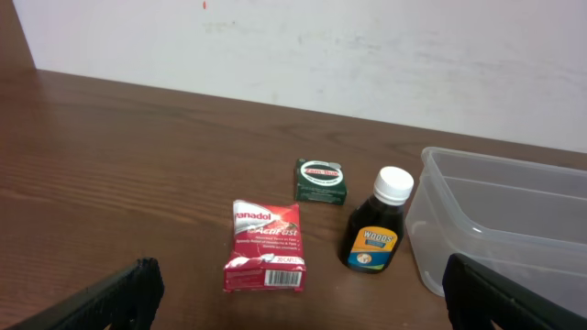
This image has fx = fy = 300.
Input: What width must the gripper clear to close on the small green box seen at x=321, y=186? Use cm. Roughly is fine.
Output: 6 centimetres, roughly.
